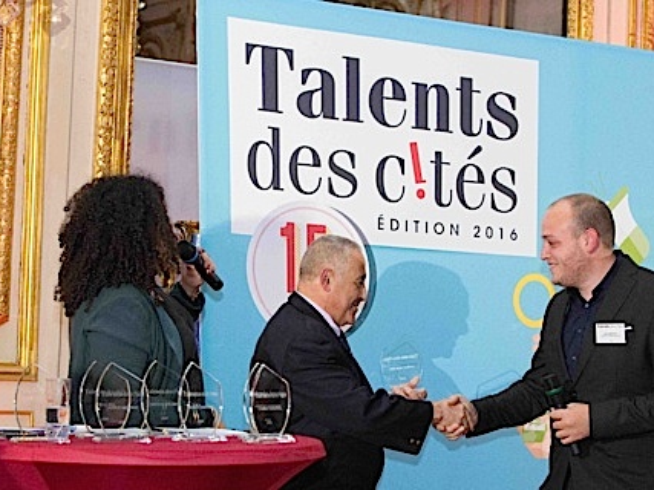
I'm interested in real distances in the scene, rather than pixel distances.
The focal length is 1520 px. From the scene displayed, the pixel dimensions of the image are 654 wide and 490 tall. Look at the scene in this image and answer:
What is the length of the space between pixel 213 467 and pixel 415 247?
2.13 m

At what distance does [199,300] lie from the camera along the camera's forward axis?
4.81m

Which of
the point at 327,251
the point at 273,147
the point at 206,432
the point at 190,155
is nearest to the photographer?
the point at 206,432

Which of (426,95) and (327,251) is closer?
(327,251)

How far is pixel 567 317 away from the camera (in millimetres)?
4410

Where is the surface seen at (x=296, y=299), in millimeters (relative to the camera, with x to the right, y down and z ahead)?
(-82, 145, 4070)

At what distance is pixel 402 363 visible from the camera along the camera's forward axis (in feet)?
16.4

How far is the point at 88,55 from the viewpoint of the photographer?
5.48m

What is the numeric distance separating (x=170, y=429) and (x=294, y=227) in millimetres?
1442

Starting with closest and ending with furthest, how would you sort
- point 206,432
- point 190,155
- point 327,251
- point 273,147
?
point 206,432
point 327,251
point 273,147
point 190,155

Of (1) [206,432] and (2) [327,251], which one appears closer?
(1) [206,432]

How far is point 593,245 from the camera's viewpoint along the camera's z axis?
4348 mm

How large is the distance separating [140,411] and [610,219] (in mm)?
1572

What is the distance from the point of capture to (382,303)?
5.03m

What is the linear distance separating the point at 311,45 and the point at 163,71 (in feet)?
3.47

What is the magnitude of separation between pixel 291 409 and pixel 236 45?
138cm

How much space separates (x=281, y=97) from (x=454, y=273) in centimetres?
86

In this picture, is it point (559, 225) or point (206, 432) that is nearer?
point (206, 432)

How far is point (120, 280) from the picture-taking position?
3.81 m

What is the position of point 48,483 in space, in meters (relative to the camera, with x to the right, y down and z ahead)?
(-0.56, 0.48, 3.07)

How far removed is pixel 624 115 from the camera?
215 inches

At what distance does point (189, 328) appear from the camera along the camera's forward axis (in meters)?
4.37

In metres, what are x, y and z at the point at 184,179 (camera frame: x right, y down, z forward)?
(-0.55, -0.25, 5.86)
